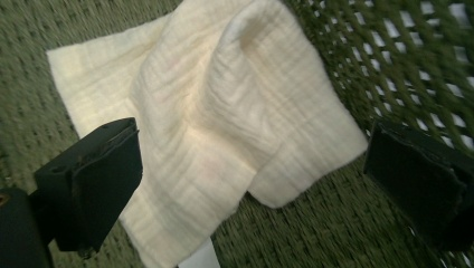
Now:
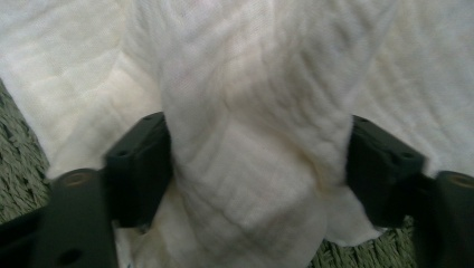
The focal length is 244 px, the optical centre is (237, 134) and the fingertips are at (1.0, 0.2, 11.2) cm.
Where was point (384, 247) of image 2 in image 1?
[307, 206]
